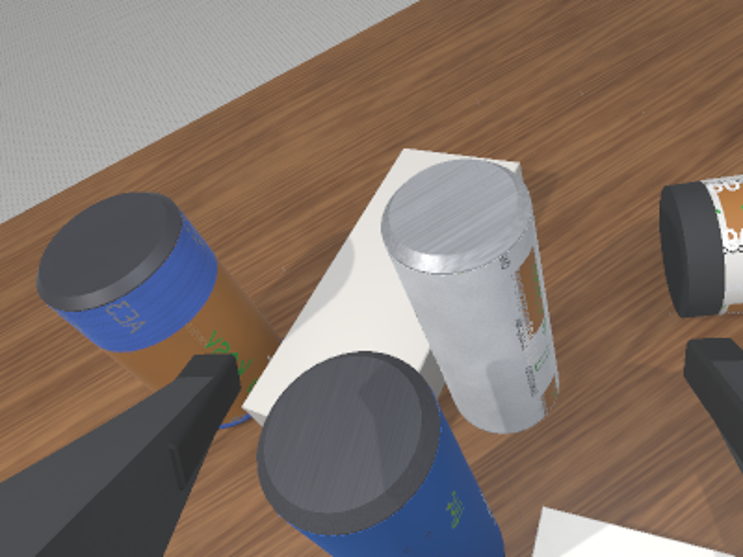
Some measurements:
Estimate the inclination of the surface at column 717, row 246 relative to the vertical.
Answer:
Roughly 52°.
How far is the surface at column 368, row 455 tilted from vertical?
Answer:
Roughly 90°.
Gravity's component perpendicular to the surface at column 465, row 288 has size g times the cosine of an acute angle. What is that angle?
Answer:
Roughly 90°.
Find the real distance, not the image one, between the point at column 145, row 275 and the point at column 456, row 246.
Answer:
Roughly 132 mm.
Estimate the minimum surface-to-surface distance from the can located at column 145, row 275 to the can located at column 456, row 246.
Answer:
Roughly 96 mm.
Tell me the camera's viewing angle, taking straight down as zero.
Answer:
Roughly 42°.
